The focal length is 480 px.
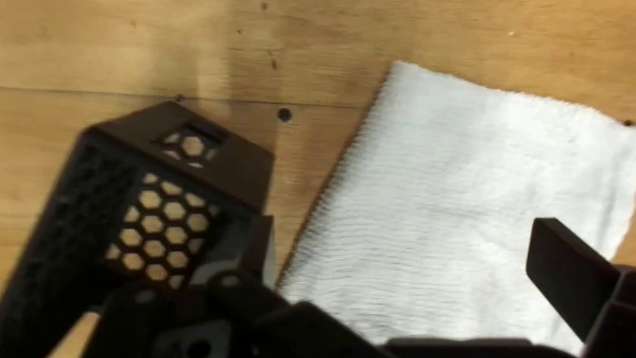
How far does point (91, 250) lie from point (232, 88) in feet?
0.43

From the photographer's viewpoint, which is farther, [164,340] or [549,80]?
[549,80]

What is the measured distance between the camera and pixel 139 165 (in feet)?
0.61

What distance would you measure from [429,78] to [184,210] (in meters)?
0.19

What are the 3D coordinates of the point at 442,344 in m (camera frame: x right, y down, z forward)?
(0.025, 0.033, 0.097)

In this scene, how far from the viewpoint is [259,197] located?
0.21 metres

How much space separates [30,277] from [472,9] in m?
0.29

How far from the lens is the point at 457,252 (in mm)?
345

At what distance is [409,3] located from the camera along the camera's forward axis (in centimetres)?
30.3

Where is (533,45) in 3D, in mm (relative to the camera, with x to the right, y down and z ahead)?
(142, -88, 314)

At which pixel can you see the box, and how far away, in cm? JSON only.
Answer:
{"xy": [236, 169], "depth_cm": 23.4}

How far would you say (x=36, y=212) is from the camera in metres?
0.32

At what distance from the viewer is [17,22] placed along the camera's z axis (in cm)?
29.2

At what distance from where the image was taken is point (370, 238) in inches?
13.34

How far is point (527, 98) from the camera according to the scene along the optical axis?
0.32m

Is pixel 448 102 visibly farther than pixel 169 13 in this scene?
Yes

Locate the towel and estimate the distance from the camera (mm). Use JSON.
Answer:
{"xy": [448, 203], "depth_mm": 335}

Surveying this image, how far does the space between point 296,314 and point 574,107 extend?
29.9 centimetres

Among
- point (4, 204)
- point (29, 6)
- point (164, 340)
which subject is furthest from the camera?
point (4, 204)
